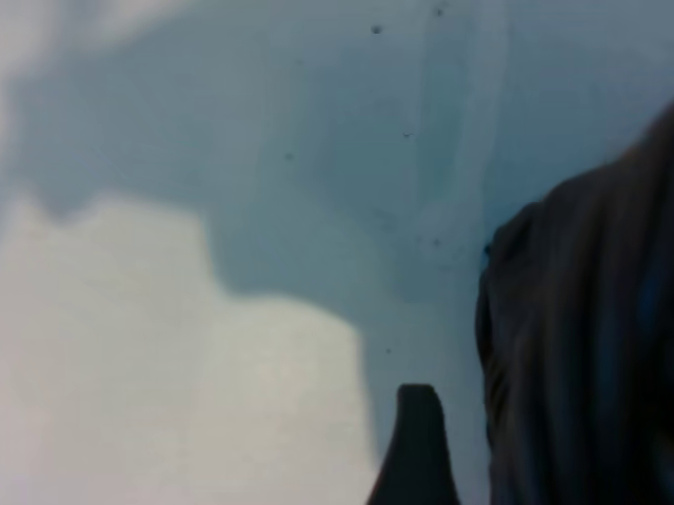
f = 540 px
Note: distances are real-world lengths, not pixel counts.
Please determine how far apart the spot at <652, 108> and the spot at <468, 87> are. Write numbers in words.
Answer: Five centimetres.
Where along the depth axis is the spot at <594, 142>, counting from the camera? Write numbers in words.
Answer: Fourteen centimetres.
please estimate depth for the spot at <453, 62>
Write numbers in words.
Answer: Thirteen centimetres.
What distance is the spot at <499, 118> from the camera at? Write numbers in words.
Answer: Thirteen centimetres.
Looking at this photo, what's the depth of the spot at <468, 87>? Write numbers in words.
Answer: Thirteen centimetres.
